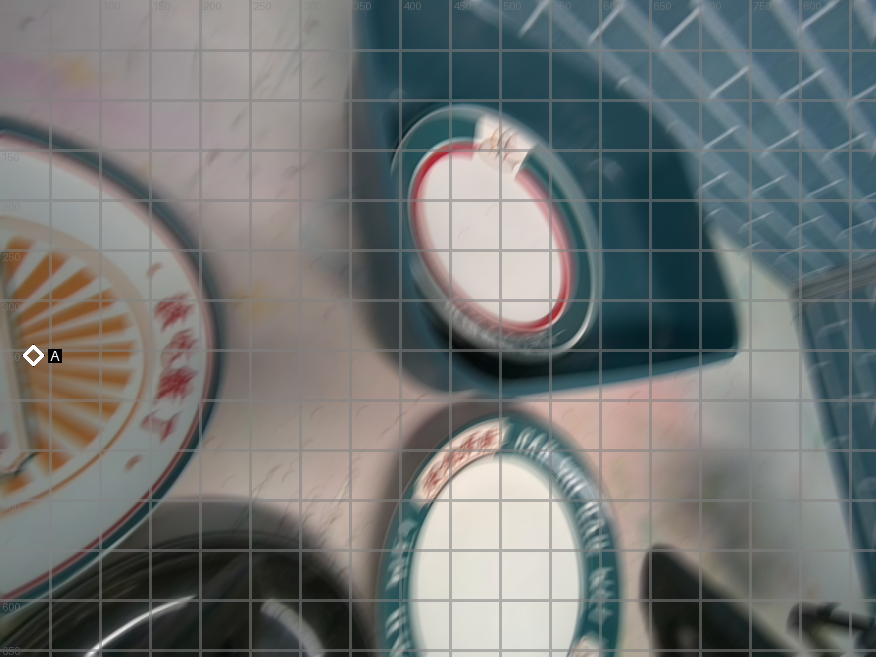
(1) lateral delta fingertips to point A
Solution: Looks like 170 mm left.
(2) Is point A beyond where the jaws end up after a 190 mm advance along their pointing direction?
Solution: no
